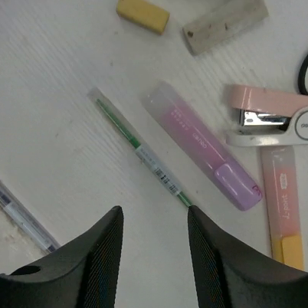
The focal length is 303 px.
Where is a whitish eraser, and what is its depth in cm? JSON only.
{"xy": [224, 20], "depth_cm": 19.5}
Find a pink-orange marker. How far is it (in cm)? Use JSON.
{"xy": [282, 206], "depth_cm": 23.3}
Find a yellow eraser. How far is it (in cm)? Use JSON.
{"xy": [142, 12], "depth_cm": 18.5}
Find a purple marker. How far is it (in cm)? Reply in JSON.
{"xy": [201, 145], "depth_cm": 21.8}
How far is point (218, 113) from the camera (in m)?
0.224
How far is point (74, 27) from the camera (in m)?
0.207
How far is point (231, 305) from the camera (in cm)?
6.1
